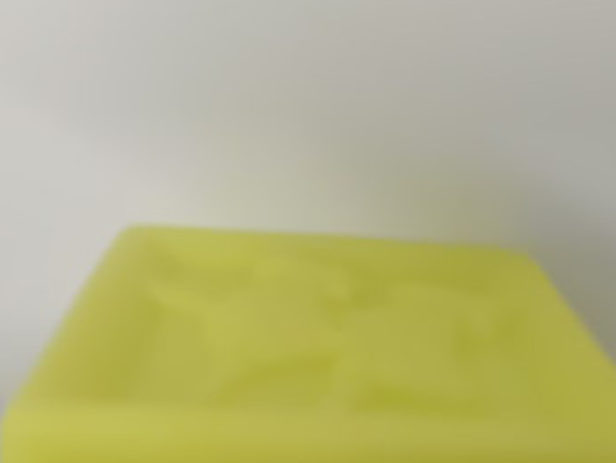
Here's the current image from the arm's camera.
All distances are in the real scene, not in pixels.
- Can you measure pixel (78,42) to pixel (178,225)? A rough figure will do.
- 1 inch
- Kindly provide the distance between pixel (234,45) and pixel (275,225). A rough figure will do.
- 1 inch
- Give me the range from the camera to pixel (397,58). A rough figure will do.
- 4 inches
- How far does the camera sit from pixel (275,225)? A rough figure will do.
- 5 inches
- Estimate the camera's range to pixel (431,78). A rough figure will do.
- 4 inches
- Along the viewing direction, how far away is pixel (178,225)? A rough figure will do.
- 5 inches
